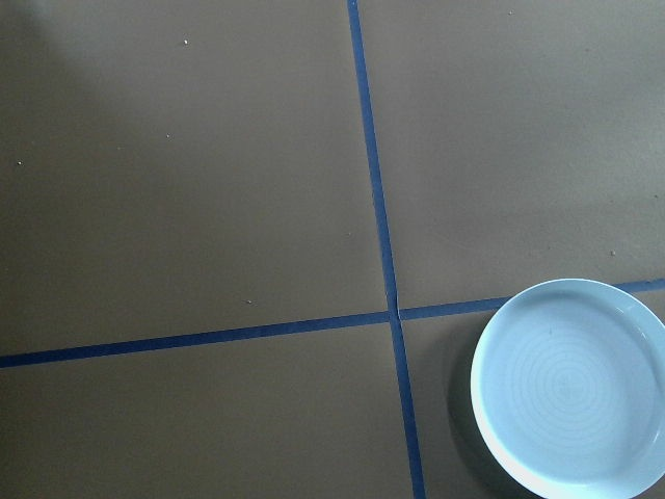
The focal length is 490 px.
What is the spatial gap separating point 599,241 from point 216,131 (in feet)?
1.208

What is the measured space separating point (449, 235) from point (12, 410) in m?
0.408

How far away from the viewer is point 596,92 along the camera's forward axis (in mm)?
472

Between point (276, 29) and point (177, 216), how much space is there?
0.688ft

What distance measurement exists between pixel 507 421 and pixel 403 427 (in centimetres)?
8.7

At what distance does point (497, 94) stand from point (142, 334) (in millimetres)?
398

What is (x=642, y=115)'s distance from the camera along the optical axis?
468 mm

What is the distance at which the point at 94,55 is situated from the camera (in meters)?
0.475

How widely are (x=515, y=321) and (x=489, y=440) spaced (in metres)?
0.102

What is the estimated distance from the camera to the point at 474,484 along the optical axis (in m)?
0.408

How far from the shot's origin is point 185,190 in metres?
0.452

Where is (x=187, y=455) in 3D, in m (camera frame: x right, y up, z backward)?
(-0.122, -0.166, -0.412)

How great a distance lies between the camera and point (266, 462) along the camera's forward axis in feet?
1.349

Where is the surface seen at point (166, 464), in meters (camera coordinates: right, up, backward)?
(-0.139, -0.173, -0.410)

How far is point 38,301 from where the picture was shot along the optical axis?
43.1cm

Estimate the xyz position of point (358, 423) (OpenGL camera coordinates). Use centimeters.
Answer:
(2.3, -14.1, -41.7)

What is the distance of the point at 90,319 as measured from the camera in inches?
16.93

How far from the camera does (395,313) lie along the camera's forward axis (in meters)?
0.434
